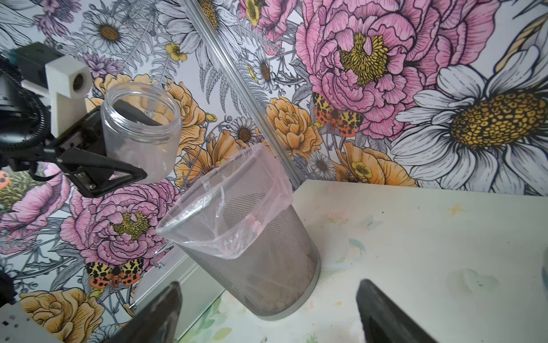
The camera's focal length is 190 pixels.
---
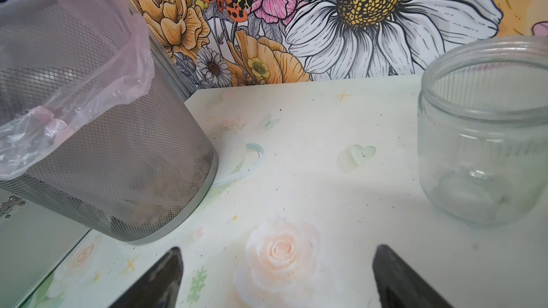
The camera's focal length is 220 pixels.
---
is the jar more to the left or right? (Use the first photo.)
left
